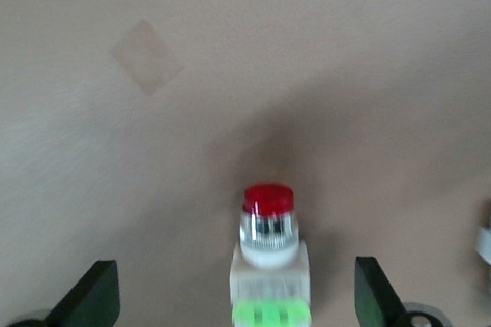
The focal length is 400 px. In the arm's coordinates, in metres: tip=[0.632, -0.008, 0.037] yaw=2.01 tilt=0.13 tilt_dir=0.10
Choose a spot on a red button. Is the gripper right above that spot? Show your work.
Red button: at (266, 200)
Going straight down, the gripper lands at: (242, 247)
Error right in the picture ≈ 0.011 m
Error up in the picture ≈ 0.020 m
Picture right, in the arm's axes = (cos(yaw), sin(yaw)) = (cos(2.01), sin(2.01)) = (-0.425, 0.905)
Picture up, in the arm's axes = (-sin(yaw), cos(yaw)) = (-0.905, -0.425)
Move = error right * picture right + error up * picture up = 0.011 * (-0.425, 0.905) + 0.020 * (-0.905, -0.425) = (-0.023, 0.001) m
Target = tip + move = (0.632, -0.008) + (-0.023, 0.001) = (0.609, -0.007) m
Distance to move = sqrt((-0.023)^2 + 0.001^2) = 0.023 m
Lined up (within 0.02 m)? 0.023 >= 0.02, so no
